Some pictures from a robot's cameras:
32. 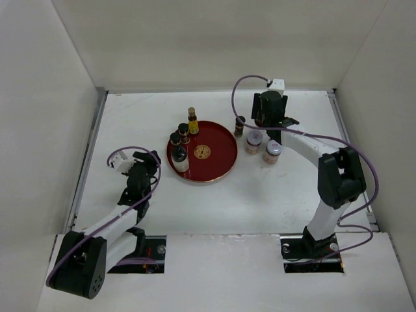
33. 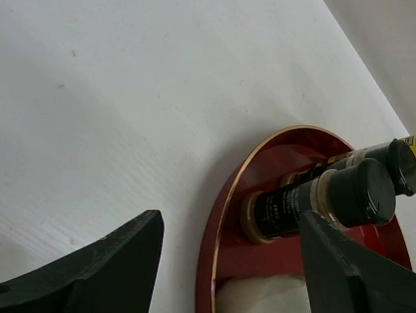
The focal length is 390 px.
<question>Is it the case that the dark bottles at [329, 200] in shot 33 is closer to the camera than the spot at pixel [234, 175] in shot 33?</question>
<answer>yes</answer>
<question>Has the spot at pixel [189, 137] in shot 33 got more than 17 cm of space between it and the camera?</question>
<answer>yes</answer>
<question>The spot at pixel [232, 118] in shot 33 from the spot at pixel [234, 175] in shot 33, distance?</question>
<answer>Around 6.3 cm.</answer>
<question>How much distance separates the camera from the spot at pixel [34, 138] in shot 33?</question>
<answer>21.1 cm.</answer>
